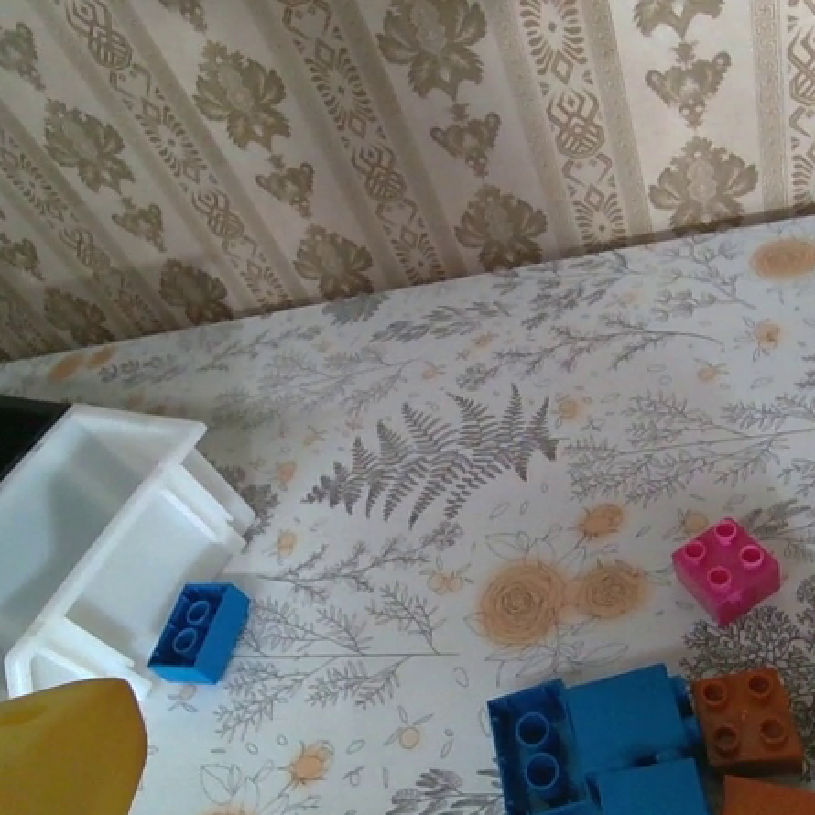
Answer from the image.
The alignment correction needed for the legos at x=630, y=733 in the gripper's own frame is 5.0 centimeters to the right and 12.9 centimeters down.
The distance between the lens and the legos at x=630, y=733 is 25.1 centimeters.
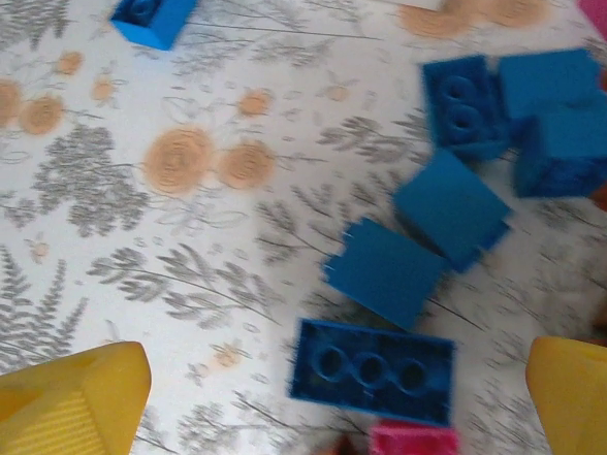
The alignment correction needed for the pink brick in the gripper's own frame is 2.9 centimeters to the right and 6.9 centimeters down.
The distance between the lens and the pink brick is 14.8 centimeters.
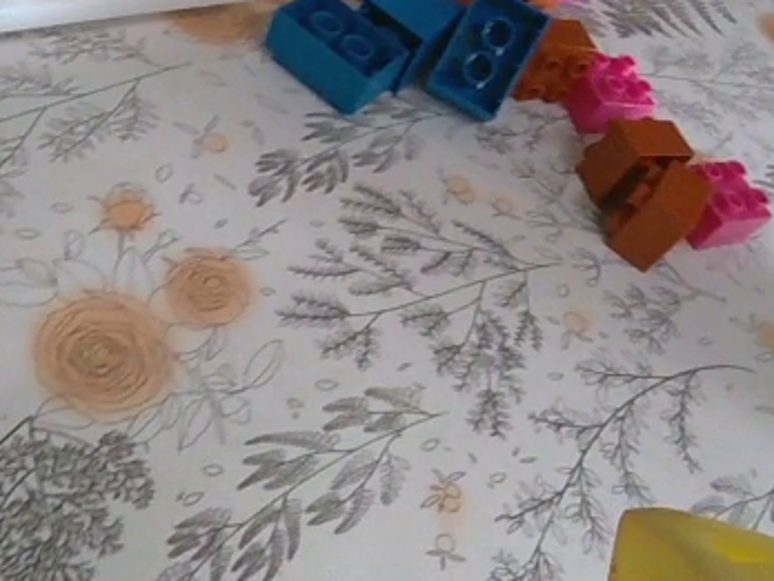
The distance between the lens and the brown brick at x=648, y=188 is 33.7 centimeters.
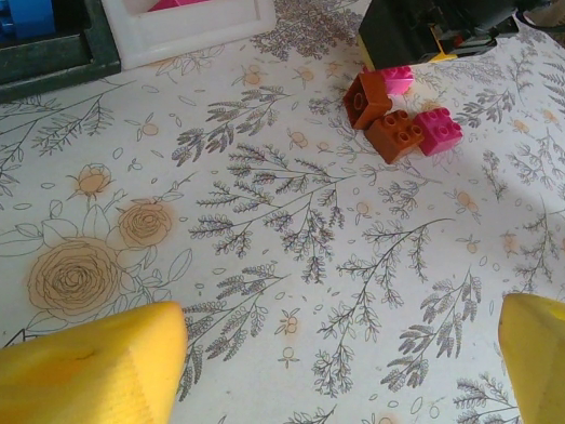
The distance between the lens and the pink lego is 34.0 centimeters.
